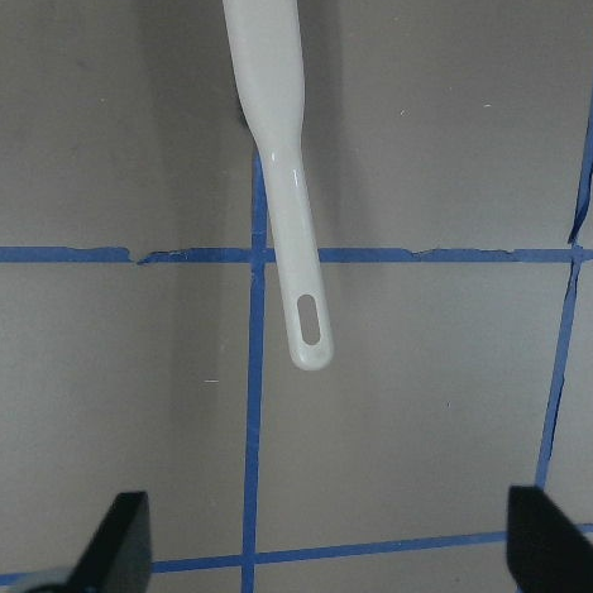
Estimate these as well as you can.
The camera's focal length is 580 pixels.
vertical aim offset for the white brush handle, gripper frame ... Up: 18.9 cm.
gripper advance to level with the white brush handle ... 16.2 cm.
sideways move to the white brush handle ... Left: 2.4 cm.
